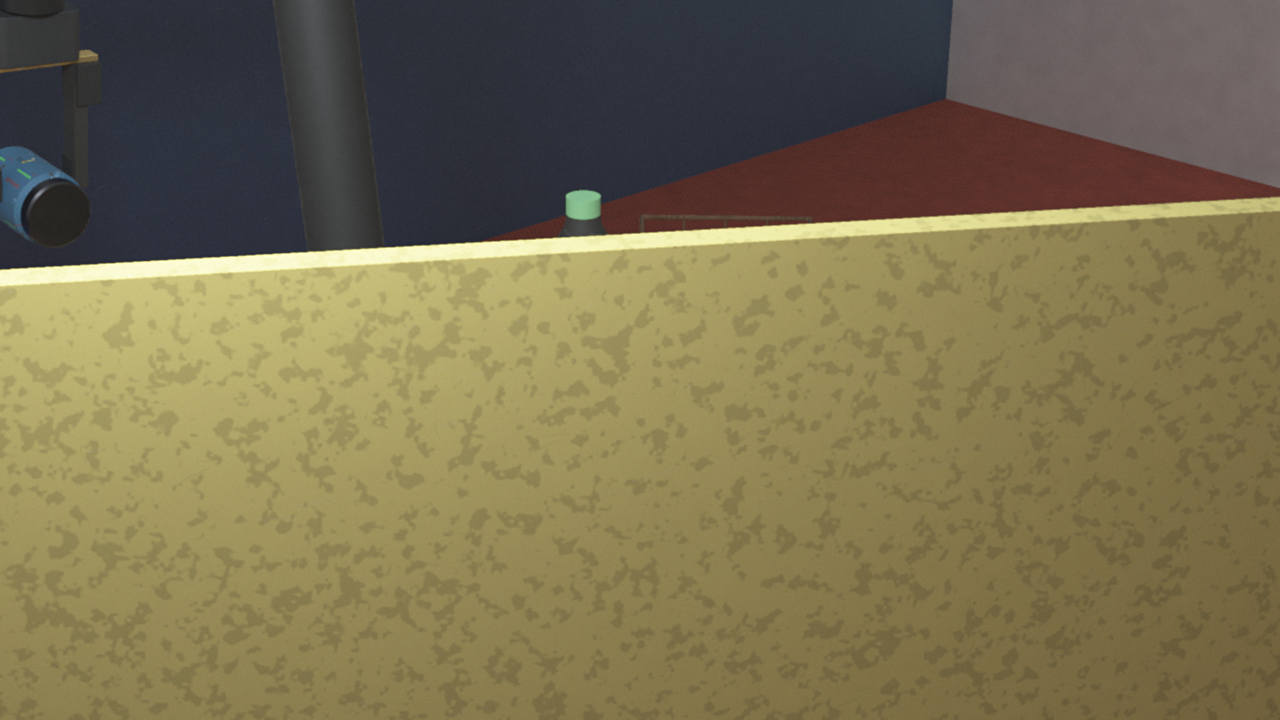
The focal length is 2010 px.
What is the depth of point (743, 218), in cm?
236.7
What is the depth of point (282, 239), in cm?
440.0
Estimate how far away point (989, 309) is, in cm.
103.1
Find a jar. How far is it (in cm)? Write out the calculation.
Pixel: (41, 199)
Edges: (15, 230), (56, 168)
Size in the image = √((56 − 15)² + (230 − 168)²) = 74 px
True size ≈ 6.8 cm
Distance = focal length × true size ÷ size in the image = 2010 × 6.8 ÷ 74 = 184.7 cm
